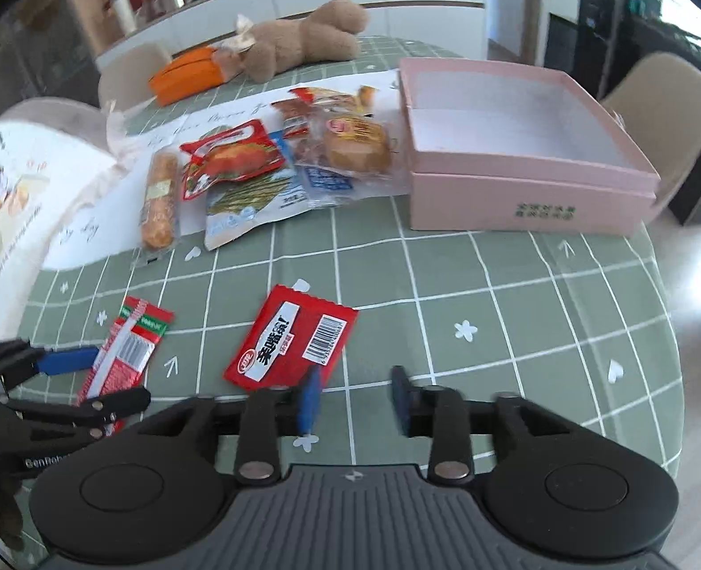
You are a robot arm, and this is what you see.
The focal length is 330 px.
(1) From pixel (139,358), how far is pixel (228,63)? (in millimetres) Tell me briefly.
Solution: roughly 546 mm
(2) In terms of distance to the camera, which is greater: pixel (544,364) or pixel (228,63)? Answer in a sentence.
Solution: My answer is pixel (228,63).
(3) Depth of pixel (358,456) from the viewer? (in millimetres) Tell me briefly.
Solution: Close to 157 mm.
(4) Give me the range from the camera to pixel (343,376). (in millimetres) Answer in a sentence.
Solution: It's roughly 183 mm from the lens.
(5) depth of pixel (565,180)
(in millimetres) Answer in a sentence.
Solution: The depth is 178 mm.
